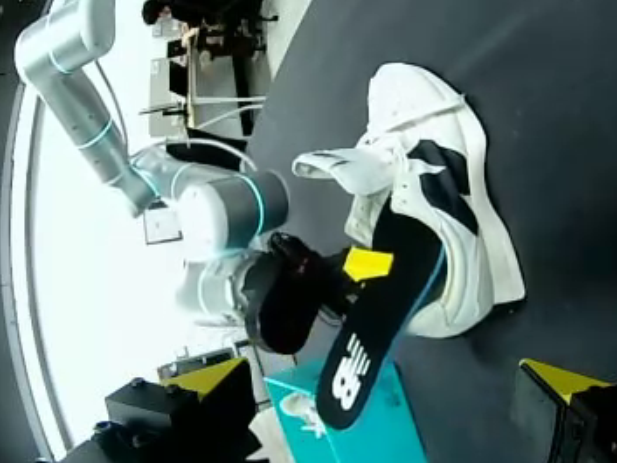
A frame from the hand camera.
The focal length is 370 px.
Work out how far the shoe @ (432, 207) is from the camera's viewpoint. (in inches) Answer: The distance from the camera to the shoe @ (432, 207) is 11 inches.
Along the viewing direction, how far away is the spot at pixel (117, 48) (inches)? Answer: The camera depth at the spot at pixel (117, 48) is 135 inches.
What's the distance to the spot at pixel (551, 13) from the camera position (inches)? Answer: The range from the camera to the spot at pixel (551, 13) is 8 inches.
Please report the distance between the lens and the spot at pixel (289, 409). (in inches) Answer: Relative to the camera, the spot at pixel (289, 409) sits at a depth of 29 inches.
